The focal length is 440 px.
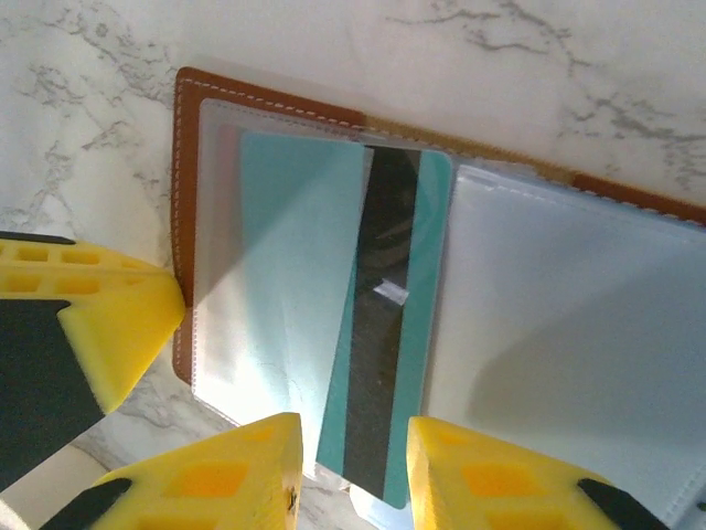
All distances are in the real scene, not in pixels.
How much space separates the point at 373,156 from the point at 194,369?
0.098 meters

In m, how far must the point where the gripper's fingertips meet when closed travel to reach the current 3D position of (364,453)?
0.013

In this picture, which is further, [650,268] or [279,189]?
[279,189]

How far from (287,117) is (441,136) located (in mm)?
37

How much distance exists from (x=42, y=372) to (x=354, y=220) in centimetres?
8.6

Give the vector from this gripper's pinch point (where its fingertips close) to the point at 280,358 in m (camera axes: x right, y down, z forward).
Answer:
(-0.019, -0.013, 0.018)

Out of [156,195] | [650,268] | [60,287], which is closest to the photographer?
[650,268]

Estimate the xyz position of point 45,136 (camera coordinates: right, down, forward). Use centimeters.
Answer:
(-11.7, -5.0, 16.4)

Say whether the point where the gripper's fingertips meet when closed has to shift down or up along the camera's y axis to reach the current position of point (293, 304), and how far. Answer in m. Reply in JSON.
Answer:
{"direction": "up", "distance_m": 0.028}

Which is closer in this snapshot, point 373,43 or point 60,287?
point 373,43

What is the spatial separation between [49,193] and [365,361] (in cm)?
15.6

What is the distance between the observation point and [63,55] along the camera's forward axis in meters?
0.145

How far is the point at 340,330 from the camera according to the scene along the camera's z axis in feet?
0.320

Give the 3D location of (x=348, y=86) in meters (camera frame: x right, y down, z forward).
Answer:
(-0.001, -0.041, 0.097)

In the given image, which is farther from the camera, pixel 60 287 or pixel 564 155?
pixel 60 287

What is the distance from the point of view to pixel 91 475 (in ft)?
0.683

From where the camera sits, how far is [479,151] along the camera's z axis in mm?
87

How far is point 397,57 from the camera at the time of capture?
90 millimetres

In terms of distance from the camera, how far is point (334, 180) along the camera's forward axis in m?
0.090

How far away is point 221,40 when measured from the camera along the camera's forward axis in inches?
4.36

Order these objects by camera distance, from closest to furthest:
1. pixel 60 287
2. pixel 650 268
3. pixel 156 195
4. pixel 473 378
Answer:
pixel 650 268 → pixel 473 378 → pixel 60 287 → pixel 156 195

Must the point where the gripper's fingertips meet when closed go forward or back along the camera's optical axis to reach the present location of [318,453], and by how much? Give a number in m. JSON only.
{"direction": "forward", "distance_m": 0.019}

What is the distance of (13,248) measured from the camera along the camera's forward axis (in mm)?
125

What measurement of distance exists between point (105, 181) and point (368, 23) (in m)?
0.112

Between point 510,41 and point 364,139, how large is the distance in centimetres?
3.2

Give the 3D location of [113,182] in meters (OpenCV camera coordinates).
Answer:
(-0.084, -0.030, 0.150)

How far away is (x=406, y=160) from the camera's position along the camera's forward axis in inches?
3.18
